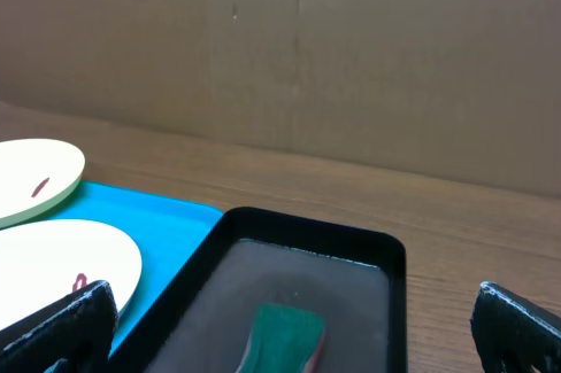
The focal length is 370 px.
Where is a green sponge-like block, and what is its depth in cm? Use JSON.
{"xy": [284, 336], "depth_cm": 27.1}
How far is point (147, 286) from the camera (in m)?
0.343
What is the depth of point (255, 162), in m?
0.611
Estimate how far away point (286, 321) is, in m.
0.281
